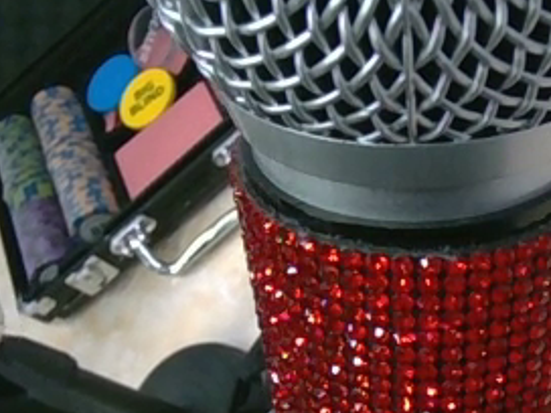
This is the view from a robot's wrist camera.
Is the surface at (156, 169) at a shallower depth than the surface at (248, 23)? Answer yes or no.
no

Determine whether the surface at (400, 75) is located at a distance greater than 3.3 cm from the camera. Answer yes or no.
yes

So how far away from us is the surface at (450, 217) in this picture?
7.4 cm

What is the direct line distance between the surface at (400, 75) and the surface at (495, 152)?
1.1 cm

The surface at (191, 203) and the surface at (156, 169): distance?
4.3 cm

